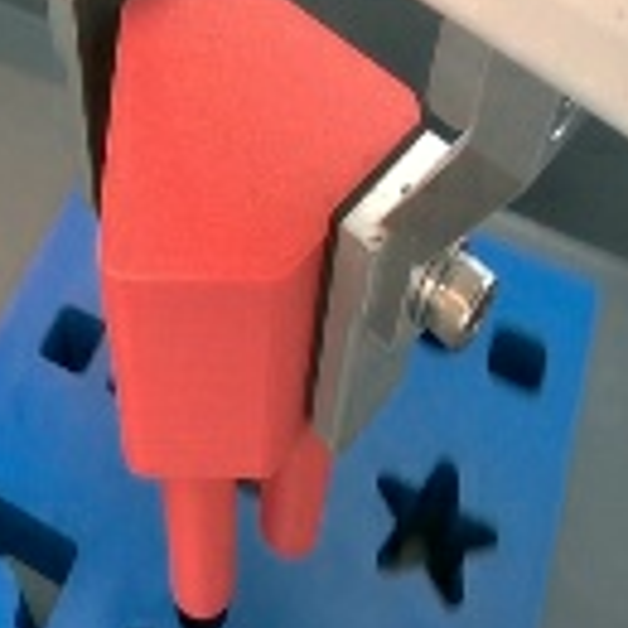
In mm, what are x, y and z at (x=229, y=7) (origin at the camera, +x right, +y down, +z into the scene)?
(-16, -42, 144)

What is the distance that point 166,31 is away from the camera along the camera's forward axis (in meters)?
0.139

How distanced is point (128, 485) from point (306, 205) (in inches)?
7.34

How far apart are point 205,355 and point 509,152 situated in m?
0.047

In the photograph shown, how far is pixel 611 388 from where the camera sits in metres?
0.385

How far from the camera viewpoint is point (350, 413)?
13.2cm

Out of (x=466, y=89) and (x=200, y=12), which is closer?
(x=466, y=89)

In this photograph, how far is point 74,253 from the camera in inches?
12.92

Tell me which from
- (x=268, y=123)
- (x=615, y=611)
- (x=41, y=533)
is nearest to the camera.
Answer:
(x=268, y=123)

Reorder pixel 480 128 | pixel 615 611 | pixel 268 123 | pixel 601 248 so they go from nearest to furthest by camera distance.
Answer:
pixel 480 128 → pixel 268 123 → pixel 615 611 → pixel 601 248

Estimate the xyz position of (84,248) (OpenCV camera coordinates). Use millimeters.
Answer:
(-103, -22, 330)

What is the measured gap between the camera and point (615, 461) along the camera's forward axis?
14.37 inches

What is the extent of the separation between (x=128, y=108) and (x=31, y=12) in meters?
0.403

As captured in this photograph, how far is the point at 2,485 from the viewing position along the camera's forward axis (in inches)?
10.72

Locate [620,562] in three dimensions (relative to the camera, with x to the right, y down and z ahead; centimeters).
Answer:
(13.1, 8.2, 34.2)

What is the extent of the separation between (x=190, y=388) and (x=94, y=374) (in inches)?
7.61

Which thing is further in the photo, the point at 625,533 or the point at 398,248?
the point at 625,533

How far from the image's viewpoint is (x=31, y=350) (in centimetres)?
30.2

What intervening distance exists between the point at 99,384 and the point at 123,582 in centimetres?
6.6

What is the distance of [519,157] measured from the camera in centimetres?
10.2

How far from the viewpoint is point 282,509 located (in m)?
0.175

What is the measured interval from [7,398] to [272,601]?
124 mm
